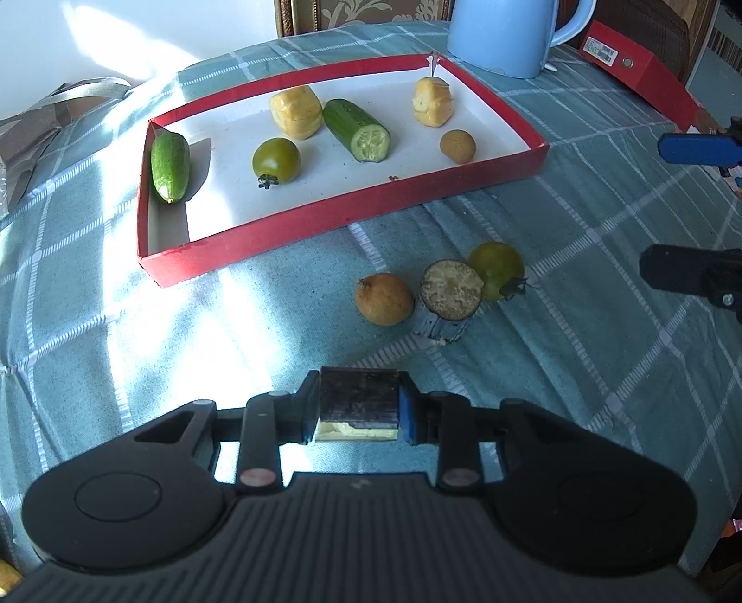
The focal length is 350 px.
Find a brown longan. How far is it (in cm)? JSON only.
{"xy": [384, 298], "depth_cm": 17.8}
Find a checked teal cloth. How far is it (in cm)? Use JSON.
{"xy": [580, 371], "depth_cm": 18.1}
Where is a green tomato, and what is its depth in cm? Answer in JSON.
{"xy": [497, 269], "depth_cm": 18.3}
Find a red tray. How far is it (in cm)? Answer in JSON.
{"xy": [343, 209], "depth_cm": 20.9}
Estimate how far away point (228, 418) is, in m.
0.093
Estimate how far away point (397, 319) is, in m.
0.181
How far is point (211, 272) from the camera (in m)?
0.208
